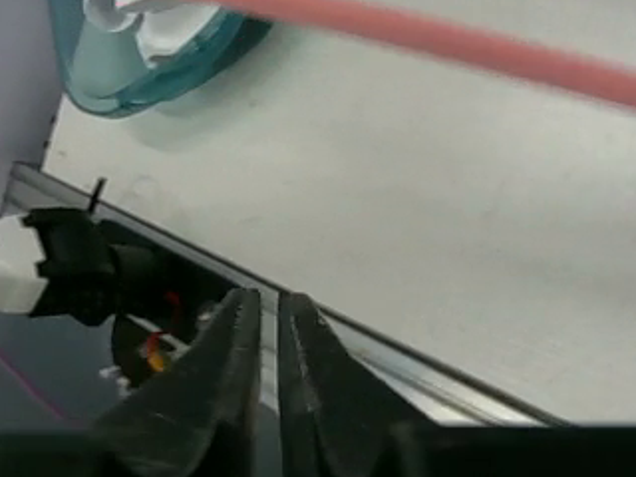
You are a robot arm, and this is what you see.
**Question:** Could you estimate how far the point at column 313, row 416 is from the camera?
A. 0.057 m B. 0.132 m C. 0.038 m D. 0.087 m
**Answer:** D

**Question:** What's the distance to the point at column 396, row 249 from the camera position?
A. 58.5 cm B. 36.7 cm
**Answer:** A

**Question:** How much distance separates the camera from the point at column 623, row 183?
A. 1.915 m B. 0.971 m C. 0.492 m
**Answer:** C

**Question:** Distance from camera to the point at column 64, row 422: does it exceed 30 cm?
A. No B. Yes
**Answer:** B

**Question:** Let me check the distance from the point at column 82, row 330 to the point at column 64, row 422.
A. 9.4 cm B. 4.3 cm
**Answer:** A

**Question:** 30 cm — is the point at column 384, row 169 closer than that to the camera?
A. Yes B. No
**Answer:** B

